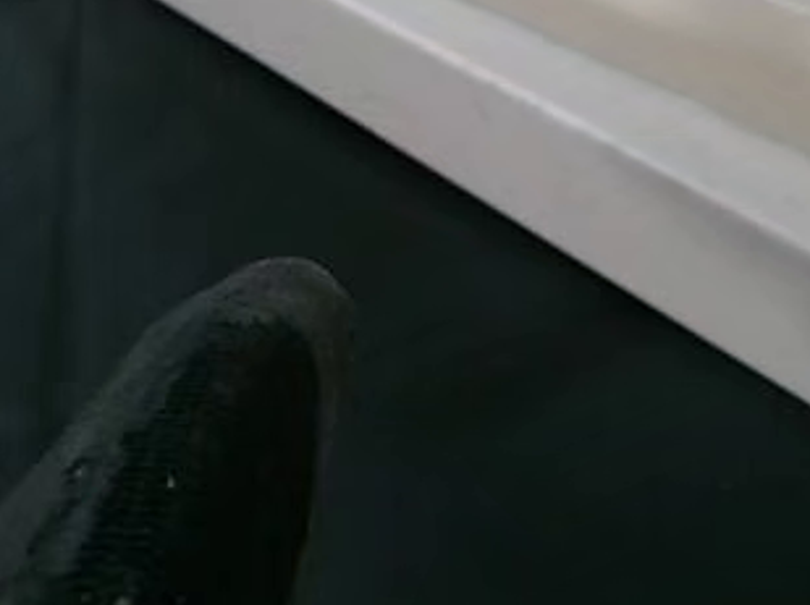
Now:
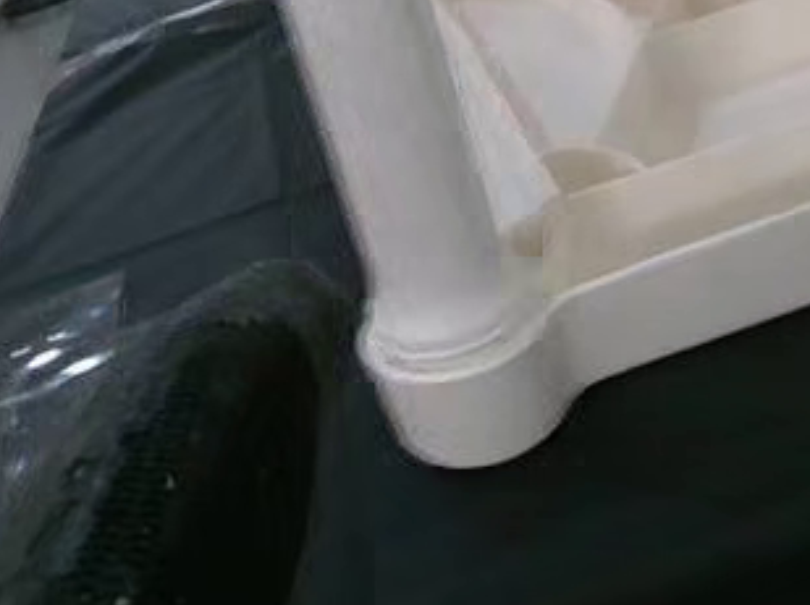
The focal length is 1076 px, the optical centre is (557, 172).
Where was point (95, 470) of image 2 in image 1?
on the gripper
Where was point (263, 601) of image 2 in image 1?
on the gripper
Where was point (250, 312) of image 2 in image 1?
on the gripper
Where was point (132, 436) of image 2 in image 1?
on the gripper
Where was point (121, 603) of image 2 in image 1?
on the gripper
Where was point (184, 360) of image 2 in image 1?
on the gripper
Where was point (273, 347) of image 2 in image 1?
on the gripper
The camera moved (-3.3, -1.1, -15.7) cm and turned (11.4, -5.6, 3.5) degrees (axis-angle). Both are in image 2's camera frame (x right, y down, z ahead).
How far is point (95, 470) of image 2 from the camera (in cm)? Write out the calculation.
Same point in image 1: it moves with the camera, so can't triangulate
Estimated depth: about 6.6 cm
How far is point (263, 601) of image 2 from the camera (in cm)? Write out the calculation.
Same point in image 1: it moves with the camera, so can't triangulate
Estimated depth: about 7.6 cm
